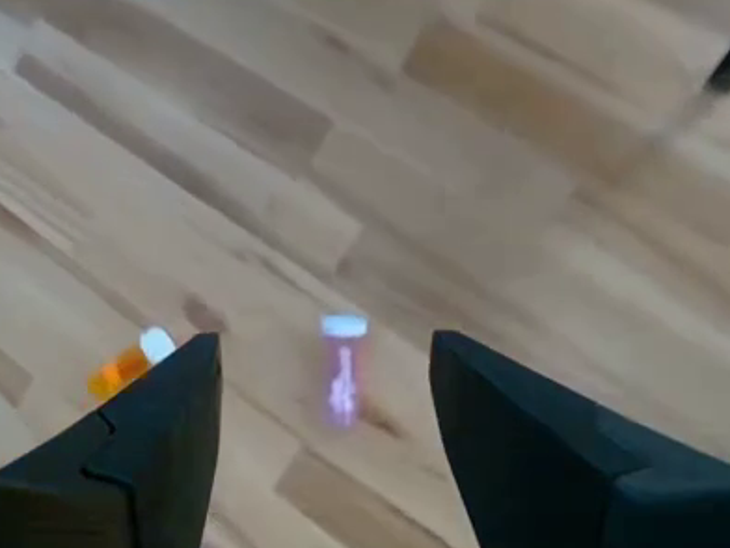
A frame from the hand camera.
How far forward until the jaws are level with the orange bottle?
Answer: 261 millimetres
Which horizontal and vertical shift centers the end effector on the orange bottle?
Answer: left 128 millimetres; down 168 millimetres
